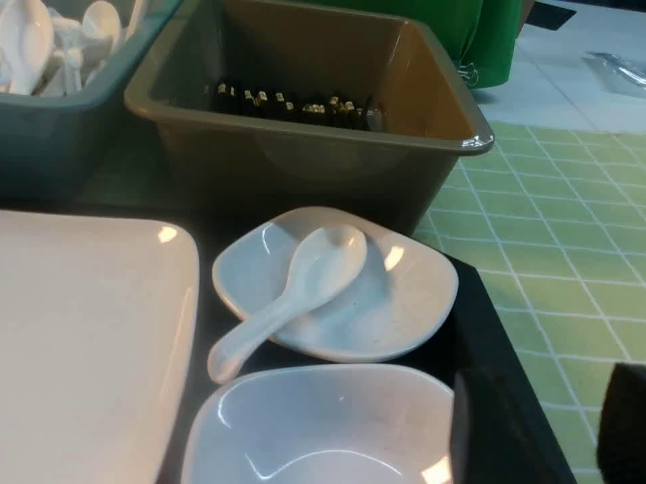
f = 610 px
Estimate the true distance between the spot at pixel (148, 319) and the spot at pixel (45, 410). Report lengths in centimeters. Just the number.
Answer:
7.0
Locate the green checked cloth with one point. Don't guess: give "missing" if it isn't shown.
Answer:
(596, 269)
